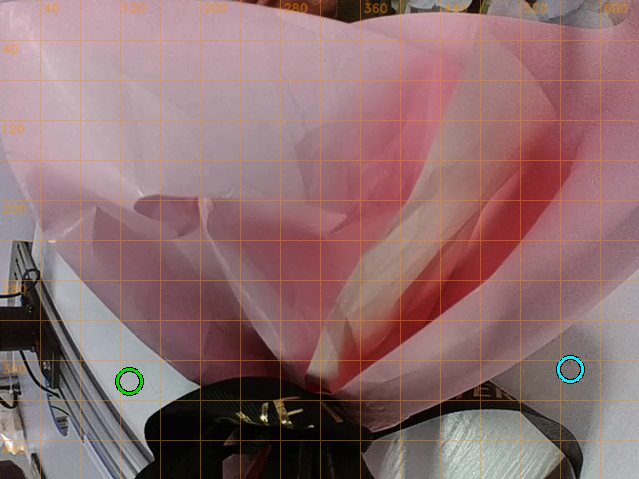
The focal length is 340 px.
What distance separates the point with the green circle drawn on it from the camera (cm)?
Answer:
25.1cm.
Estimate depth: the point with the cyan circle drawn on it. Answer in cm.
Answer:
10.1cm.
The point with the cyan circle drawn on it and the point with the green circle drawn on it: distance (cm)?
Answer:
30.6cm.
